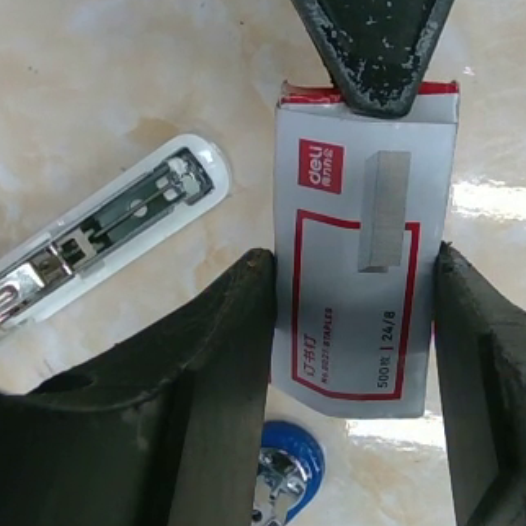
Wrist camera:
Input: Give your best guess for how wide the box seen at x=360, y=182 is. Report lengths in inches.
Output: 1.3 inches
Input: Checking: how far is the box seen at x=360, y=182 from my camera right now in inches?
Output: 5.0 inches
